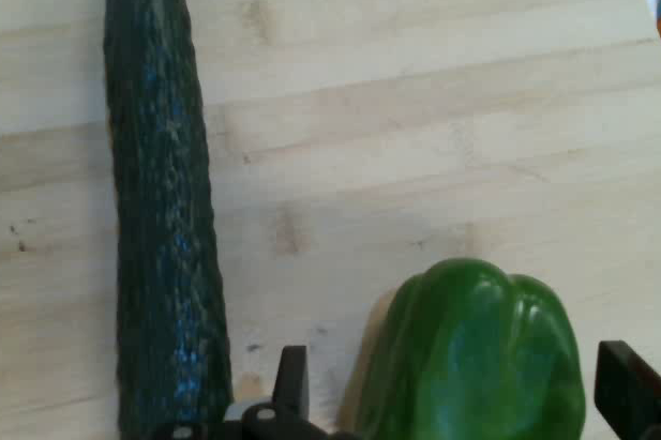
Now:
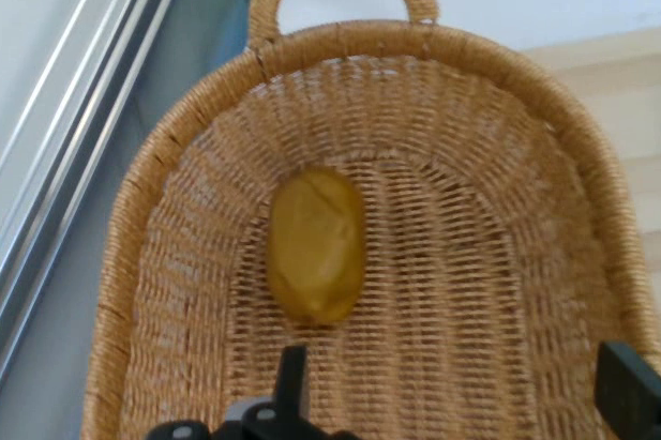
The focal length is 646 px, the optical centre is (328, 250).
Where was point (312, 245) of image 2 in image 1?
out of view
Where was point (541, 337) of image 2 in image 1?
out of view
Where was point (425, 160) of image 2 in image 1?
out of view
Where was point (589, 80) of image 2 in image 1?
out of view
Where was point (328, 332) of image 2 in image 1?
out of view
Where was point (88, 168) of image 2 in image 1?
out of view
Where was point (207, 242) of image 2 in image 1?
out of view
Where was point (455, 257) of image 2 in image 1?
out of view
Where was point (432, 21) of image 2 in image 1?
out of view
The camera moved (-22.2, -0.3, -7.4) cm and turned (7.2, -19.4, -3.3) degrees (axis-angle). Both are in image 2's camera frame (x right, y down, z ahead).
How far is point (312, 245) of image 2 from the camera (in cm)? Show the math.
Match in image 1: out of view, so can't triangulate
Depth by eye ≈ 33.1 cm
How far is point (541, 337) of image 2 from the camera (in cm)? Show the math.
Match in image 1: out of view, so can't triangulate
Depth by eye ≈ 34.2 cm
